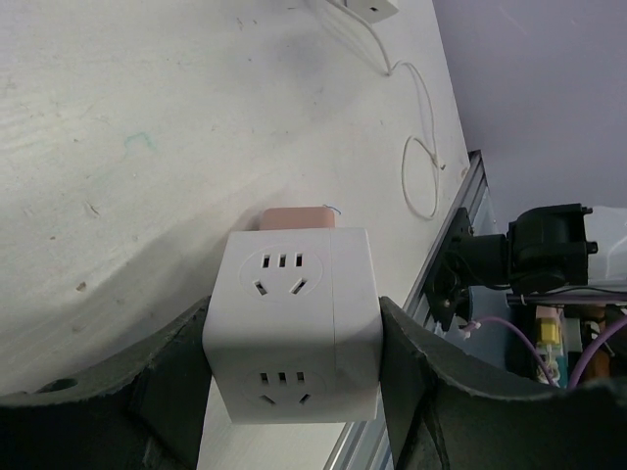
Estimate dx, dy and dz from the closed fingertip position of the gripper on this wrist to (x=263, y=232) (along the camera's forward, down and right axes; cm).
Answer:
(1.1, -2.7, -1.5)

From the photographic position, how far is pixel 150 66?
172 millimetres

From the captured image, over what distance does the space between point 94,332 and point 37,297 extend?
0.02 m

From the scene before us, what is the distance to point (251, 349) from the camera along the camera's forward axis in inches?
4.76

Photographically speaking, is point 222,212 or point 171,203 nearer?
point 171,203

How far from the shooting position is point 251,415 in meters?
0.14

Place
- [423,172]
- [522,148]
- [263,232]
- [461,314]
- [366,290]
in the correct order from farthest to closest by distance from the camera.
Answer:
1. [522,148]
2. [461,314]
3. [423,172]
4. [263,232]
5. [366,290]

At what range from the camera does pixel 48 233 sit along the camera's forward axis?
133 millimetres

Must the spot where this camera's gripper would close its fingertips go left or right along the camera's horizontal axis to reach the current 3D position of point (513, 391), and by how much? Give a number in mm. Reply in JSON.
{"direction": "right", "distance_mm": 39}

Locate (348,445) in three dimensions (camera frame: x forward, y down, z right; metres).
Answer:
(0.272, 0.149, 0.020)

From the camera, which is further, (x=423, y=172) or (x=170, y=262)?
(x=423, y=172)

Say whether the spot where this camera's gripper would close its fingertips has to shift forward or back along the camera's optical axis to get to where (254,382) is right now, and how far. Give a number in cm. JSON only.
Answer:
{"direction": "back", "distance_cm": 1.8}

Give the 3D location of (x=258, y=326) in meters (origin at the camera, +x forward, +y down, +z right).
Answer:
(0.121, 0.028, -0.020)

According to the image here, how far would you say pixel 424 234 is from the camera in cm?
44.4

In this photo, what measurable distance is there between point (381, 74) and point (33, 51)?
314 mm

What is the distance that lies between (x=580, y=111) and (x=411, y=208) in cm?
39.8

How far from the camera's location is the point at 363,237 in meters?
0.16

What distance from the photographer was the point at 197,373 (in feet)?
0.38

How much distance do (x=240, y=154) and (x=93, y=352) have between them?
0.12 m

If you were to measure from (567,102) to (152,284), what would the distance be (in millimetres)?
680

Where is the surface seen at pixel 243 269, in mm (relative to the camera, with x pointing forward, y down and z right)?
(141, 12, -28)

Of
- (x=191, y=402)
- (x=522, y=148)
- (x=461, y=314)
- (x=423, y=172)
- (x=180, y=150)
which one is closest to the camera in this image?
(x=191, y=402)

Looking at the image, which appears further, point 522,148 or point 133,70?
point 522,148

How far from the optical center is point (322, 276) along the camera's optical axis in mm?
137

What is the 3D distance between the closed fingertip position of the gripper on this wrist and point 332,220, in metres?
0.07

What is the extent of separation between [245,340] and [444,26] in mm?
666

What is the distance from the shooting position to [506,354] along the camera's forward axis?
0.72m
